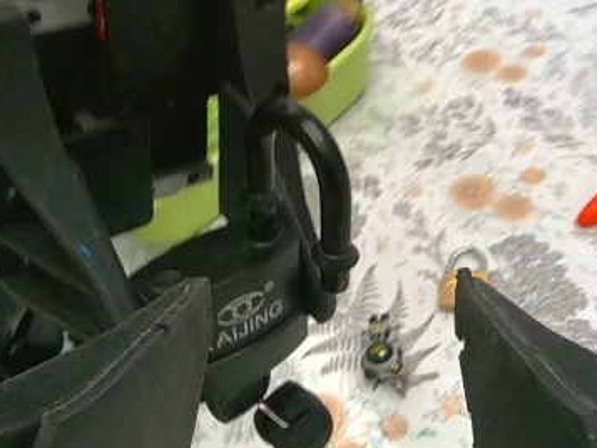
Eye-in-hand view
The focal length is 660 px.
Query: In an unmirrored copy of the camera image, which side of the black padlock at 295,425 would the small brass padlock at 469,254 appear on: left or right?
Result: right
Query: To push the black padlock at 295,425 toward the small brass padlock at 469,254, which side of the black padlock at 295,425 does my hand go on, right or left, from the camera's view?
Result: left
